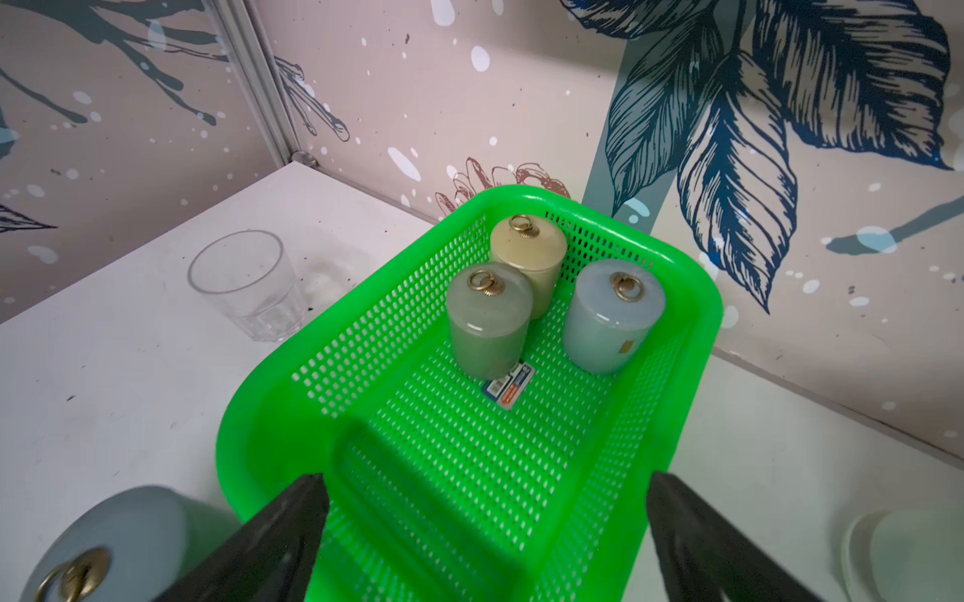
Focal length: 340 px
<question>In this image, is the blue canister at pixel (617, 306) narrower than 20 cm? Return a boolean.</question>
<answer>true</answer>
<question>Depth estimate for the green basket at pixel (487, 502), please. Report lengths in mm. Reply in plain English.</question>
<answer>From where the picture was taken, the green basket at pixel (487, 502) is about 282 mm away.</answer>
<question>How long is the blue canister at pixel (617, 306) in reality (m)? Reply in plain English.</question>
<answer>The true length of the blue canister at pixel (617, 306), not its pixel size, is 0.109 m.</answer>
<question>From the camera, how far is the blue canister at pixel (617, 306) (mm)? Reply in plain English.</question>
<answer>The distance between the lens and the blue canister at pixel (617, 306) is 297 mm.</answer>
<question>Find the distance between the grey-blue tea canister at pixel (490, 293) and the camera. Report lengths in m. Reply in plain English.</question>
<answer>The distance between the lens and the grey-blue tea canister at pixel (490, 293) is 0.295 m.</answer>
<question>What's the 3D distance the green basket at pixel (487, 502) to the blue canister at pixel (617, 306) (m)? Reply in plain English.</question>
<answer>The green basket at pixel (487, 502) and the blue canister at pixel (617, 306) are 0.192 m apart.</answer>
